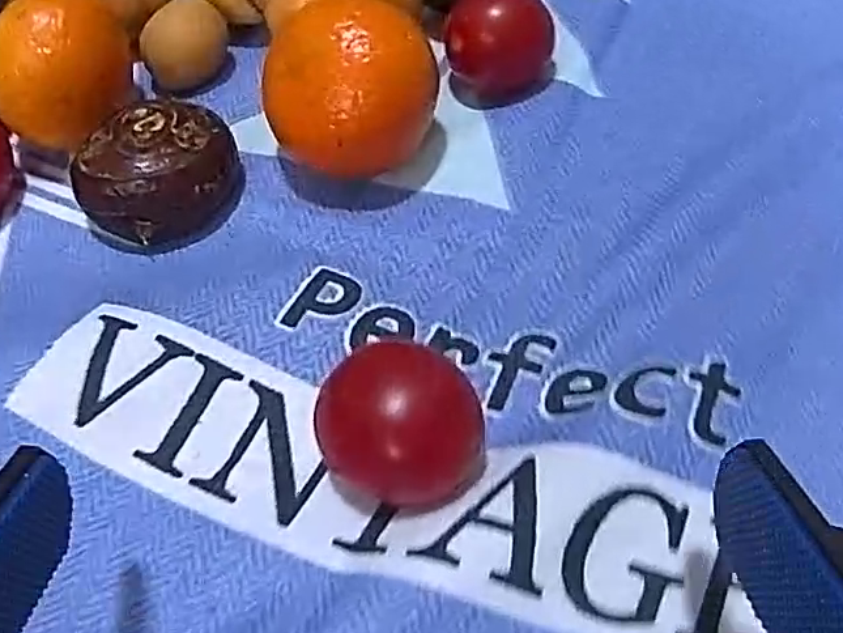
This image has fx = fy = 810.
<question>Can I get the width of the red tomato near (401, 421) in cm? Use a full sentence.</question>
<answer>The estimated width of the red tomato near (401, 421) is 3.1 cm.</answer>
<question>What's the depth of the red tomato near (401, 421) in this frame in cm? Use a full sentence.</question>
<answer>Looking through the camera, the red tomato near (401, 421) is about 13.9 cm away.</answer>
